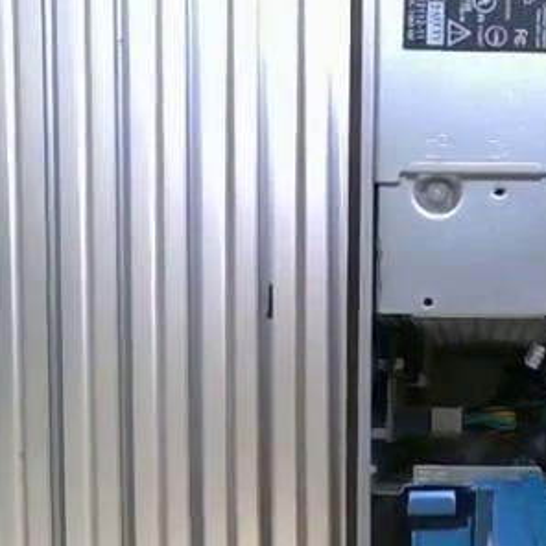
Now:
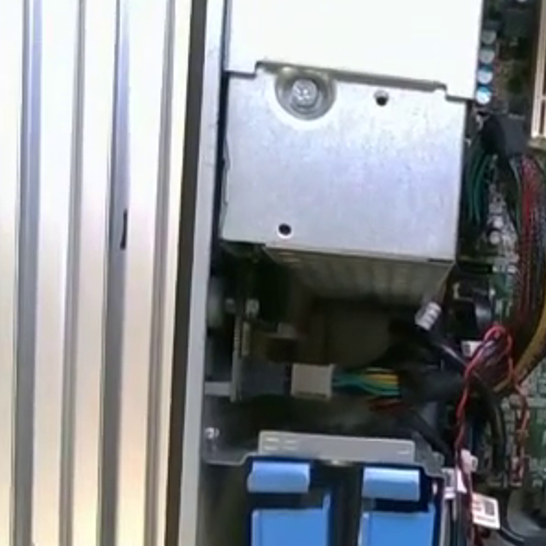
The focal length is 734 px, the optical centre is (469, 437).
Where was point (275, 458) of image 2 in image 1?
[427, 487]
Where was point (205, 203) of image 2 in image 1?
[366, 286]
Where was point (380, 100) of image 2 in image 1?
[498, 192]
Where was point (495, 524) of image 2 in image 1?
out of view
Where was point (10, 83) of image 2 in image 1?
[177, 191]
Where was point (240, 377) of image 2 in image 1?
[392, 422]
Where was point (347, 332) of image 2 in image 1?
[465, 377]
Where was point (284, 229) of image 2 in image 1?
[428, 302]
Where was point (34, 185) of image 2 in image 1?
[198, 272]
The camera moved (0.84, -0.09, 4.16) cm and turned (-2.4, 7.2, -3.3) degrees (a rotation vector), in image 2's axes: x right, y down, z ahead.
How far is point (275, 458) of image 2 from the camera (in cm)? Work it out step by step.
Same point in image 1: (427, 487)
Lens distortion: small
Corrected for the turn = (427, 487) rotated by (2.4, -7.2, 3.3) degrees = (332, 451)
Parallax in x = 332 - 275 = 57 px
Pixels from centre = 332 - 469 = -137 px
Depth = (focal length · move right - pixels from centre · move ahead) / parallax = (734 · 0.84 - (-137) · 4.16) / 57 = (616.56 - (-569.92)) / 57 = 1186.48 / 57 = 20.8 cm
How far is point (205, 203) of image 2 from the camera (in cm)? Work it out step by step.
Same point in image 1: (366, 286)
Lens distortion: small
Corrected for the turn = (366, 286) rotated by (2.4, -7.2, 3.3) degrees = (278, 241)
Parallax in x = 278 - 205 = 73 px
Pixels from centre = 278 - 469 = -191 px
Depth = (focal length · move right - pixels from centre · move ahead) / parallax = (734 · 0.84 - (-191) · 4.16) / 73 = (616.56 - (-794.56)) / 73 = 1411.12 / 73 = 19.3 cm
